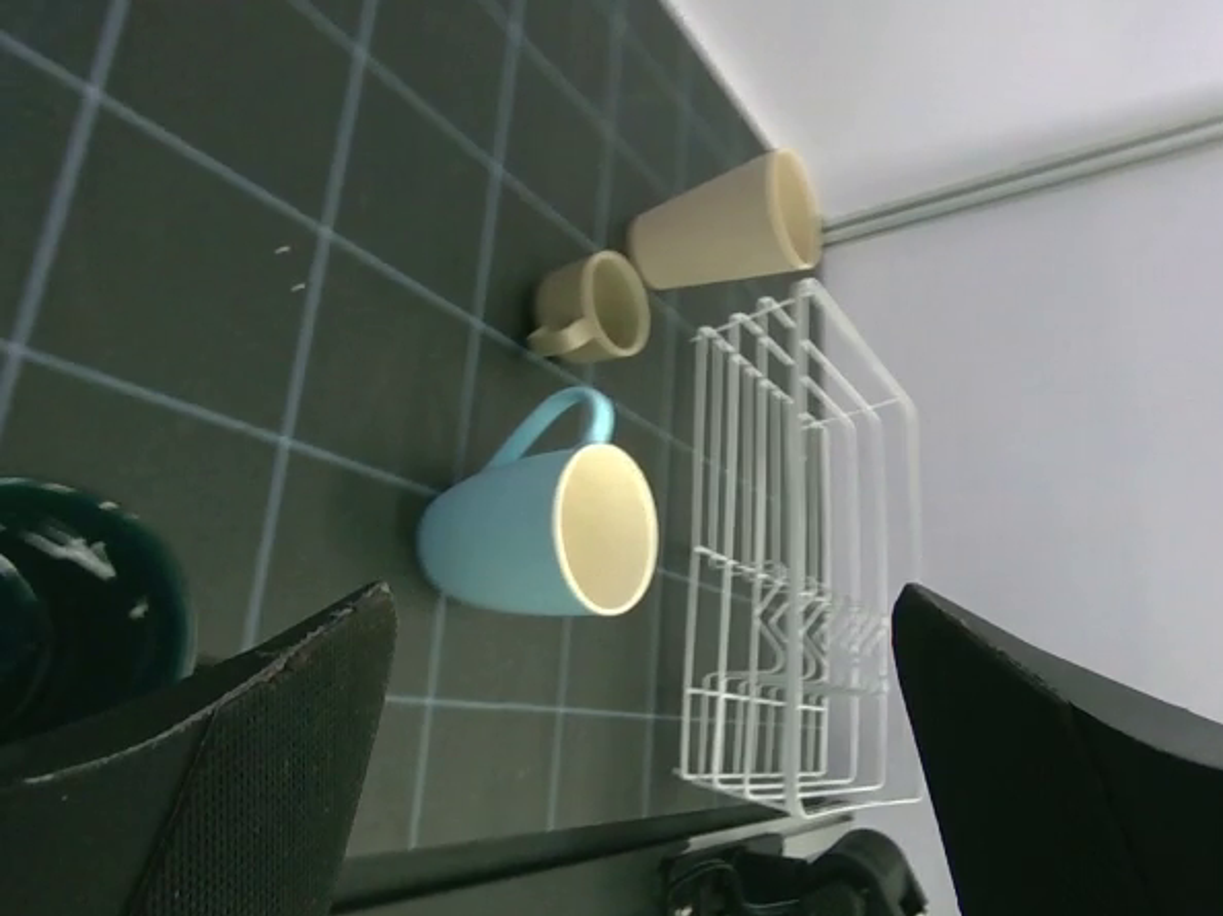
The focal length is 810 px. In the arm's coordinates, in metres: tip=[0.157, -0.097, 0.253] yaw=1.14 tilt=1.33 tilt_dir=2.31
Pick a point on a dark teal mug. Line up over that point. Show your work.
Dark teal mug: at (93, 595)
Spot straight below the gripper: (163, 631)
Gap right in the image ≈ -0.009 m
Gap up in the image ≈ 0.011 m
Image right, in the arm's axes = (cos(yaw), sin(yaw)) = (cos(1.14), sin(1.14)) = (0.418, 0.909)
Image up, in the arm's axes = (-sin(yaw), cos(yaw)) = (-0.909, 0.418)
Move = gap right × image right + gap up × image up = -0.009 × (0.418, 0.909) + 0.011 × (-0.909, 0.418) = (-0.014, -0.004) m
New position = tip + move = (0.157, -0.097) + (-0.014, -0.004) = (0.143, -0.101) m
Length of the move = √((-0.014)² + (-0.004)²) = 0.015 m
Lined up before moving (within 0.02 m)? 0.015 < 0.02, so yes
